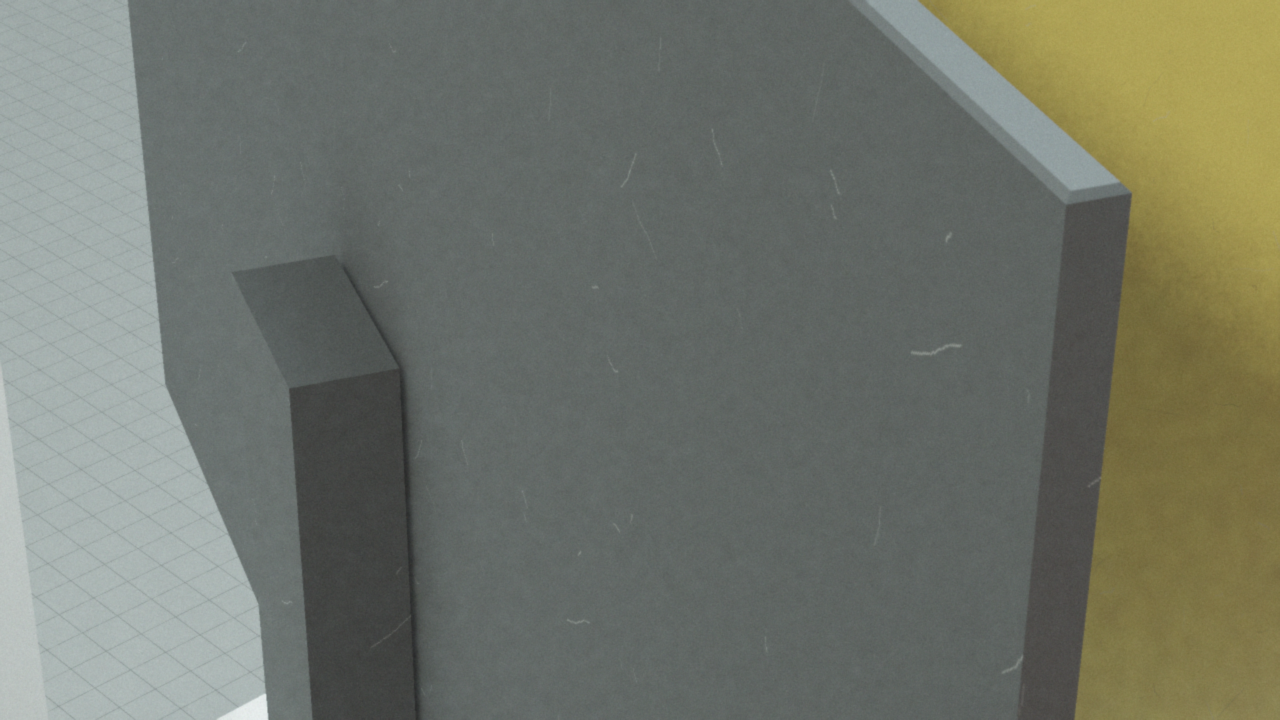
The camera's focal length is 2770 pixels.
Behind point [579, 415], at a greater camera distance, sits point [993, 28], by 18.5 centimeters.
A string stretched from point [1157, 255] to point [579, 415] would measure 22.2 centimeters.
A straight line from point [195, 445] to point [171, 304] would be 4.8 centimeters long.
Measured from the camera, the closer of point [1157, 255] and point [188, 159] is point [1157, 255].
Comparing point [94, 10] and point [171, 304], the smaller distance from the camera belongs to point [171, 304].
Relative to the camera, point [195, 445] sits at a depth of 93.7 centimeters.
